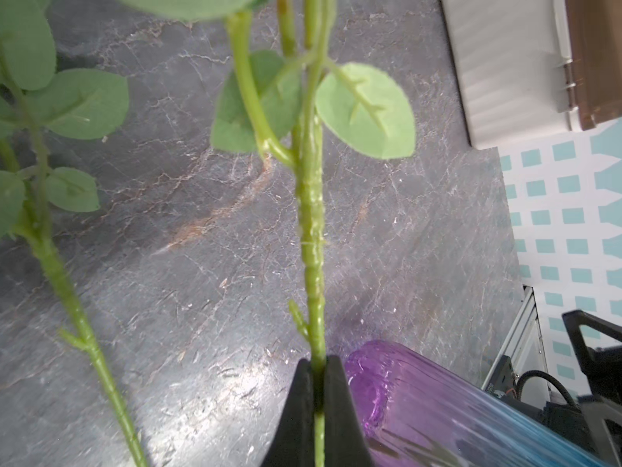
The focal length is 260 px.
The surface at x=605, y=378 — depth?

Around 0.250 metres.

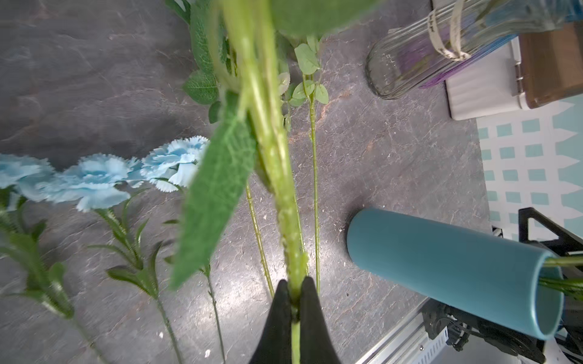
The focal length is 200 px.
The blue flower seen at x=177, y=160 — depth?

Around 0.194 metres.

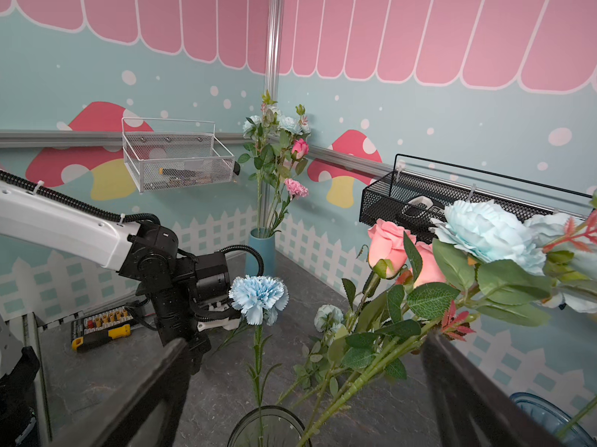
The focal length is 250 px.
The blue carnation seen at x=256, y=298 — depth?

Around 0.287 metres.

